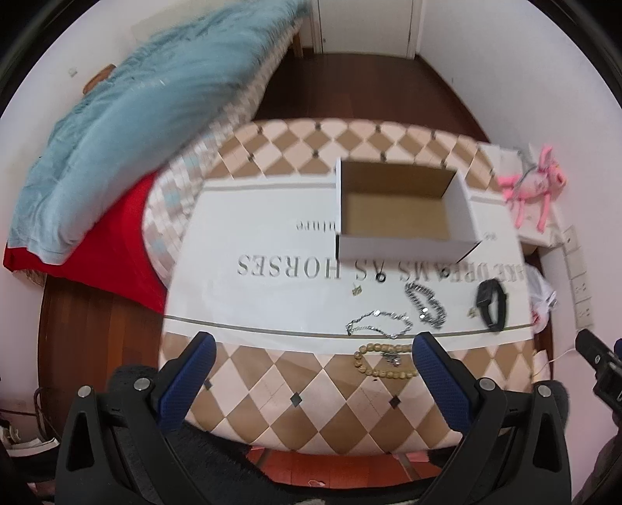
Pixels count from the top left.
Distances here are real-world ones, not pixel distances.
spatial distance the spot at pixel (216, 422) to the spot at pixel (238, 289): 18.9 centimeters.
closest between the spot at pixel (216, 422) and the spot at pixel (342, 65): The spot at pixel (216, 422).
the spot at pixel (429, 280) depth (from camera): 29.8 centimeters.
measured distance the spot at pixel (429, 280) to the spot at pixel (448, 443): 23.5 centimeters.
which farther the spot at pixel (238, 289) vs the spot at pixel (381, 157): The spot at pixel (381, 157).
